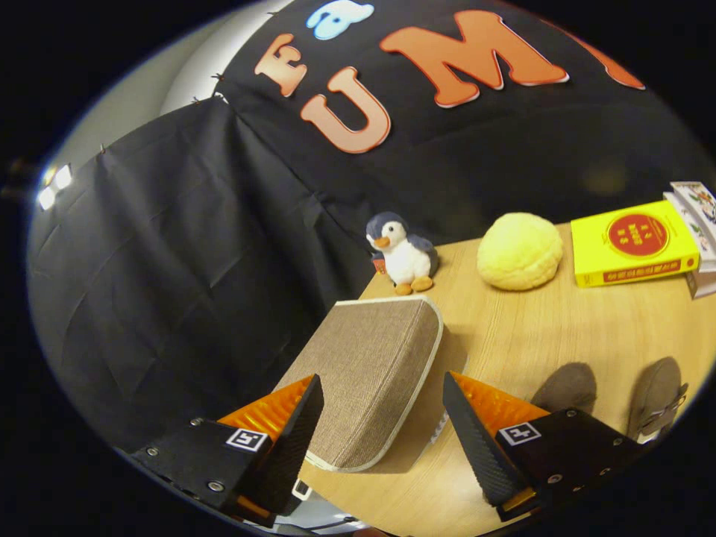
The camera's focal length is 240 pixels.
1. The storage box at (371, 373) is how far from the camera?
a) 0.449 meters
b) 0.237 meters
b
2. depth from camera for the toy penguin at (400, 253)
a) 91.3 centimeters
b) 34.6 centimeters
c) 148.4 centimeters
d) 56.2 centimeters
d
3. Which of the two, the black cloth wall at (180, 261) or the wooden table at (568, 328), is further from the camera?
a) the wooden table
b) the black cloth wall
b
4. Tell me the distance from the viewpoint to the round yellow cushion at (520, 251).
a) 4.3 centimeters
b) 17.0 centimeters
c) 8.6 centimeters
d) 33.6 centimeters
d
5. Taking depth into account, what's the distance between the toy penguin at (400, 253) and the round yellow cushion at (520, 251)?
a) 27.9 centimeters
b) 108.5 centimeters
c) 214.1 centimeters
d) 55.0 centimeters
a
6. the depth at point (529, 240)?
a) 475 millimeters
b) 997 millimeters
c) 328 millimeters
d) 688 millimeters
c
